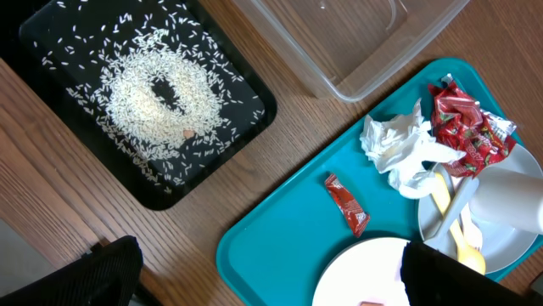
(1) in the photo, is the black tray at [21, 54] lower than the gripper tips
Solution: no
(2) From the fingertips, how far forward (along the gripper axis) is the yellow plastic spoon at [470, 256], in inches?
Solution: ~7.6 in
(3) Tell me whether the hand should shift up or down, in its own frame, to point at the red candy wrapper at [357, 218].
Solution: down
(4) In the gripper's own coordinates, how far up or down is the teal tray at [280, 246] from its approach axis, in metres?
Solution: 0.194 m down
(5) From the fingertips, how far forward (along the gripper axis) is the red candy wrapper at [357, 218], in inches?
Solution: ~8.1 in
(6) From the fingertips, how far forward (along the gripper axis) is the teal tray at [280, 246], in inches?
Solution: ~7.8 in
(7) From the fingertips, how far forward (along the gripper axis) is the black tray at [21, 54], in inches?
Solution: ~9.7 in
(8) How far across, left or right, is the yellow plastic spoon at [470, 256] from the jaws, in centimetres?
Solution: 26.2 cm right
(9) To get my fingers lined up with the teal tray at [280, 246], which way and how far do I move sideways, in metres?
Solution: 0.011 m right
